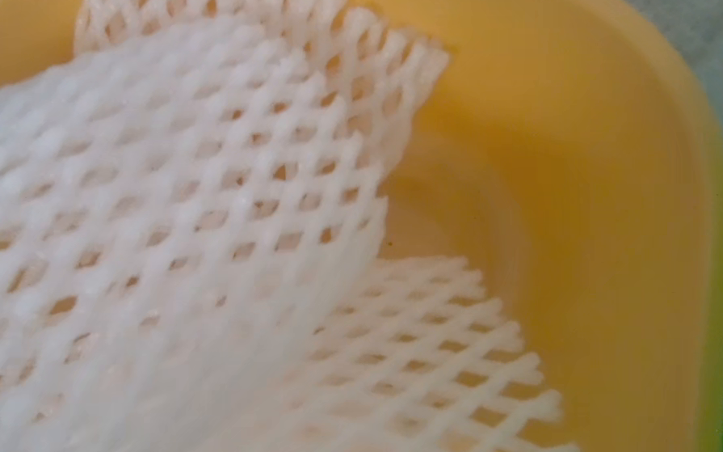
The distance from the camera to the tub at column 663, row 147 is 12 cm.
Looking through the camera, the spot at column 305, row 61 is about 12 cm away.
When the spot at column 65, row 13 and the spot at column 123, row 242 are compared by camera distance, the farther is the spot at column 65, row 13.
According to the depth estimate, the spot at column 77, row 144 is 9 cm from the camera.
